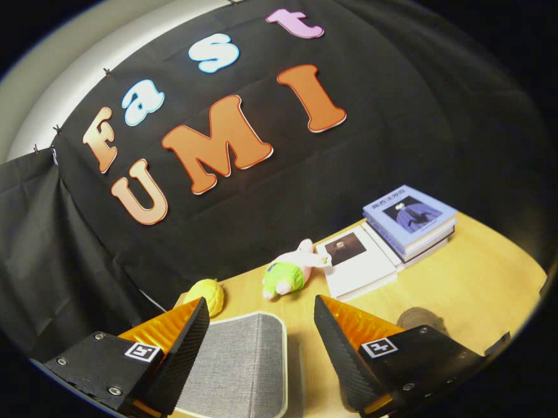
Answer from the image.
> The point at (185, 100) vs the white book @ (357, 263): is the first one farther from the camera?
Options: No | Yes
Yes
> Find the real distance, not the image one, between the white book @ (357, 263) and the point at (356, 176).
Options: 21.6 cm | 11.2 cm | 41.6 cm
41.6 cm
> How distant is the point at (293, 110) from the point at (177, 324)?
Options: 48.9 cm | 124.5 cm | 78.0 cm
78.0 cm
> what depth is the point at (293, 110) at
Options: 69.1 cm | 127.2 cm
69.1 cm
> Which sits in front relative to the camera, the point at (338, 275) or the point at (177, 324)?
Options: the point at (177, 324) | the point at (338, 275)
the point at (177, 324)
